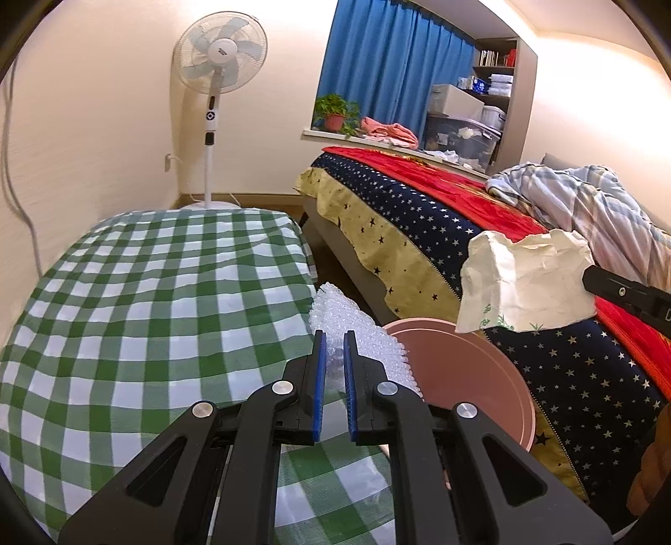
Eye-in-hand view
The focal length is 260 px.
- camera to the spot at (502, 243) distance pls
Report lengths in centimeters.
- Looks like 19.9 centimeters.
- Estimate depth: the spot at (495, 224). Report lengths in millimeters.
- 375 millimeters.
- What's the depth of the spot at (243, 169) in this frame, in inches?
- About 53.8 inches.
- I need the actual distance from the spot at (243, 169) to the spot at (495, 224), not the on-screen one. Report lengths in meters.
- It's about 1.391 meters.
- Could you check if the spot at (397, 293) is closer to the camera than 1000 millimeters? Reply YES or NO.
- YES.
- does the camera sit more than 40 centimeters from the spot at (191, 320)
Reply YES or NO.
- NO.
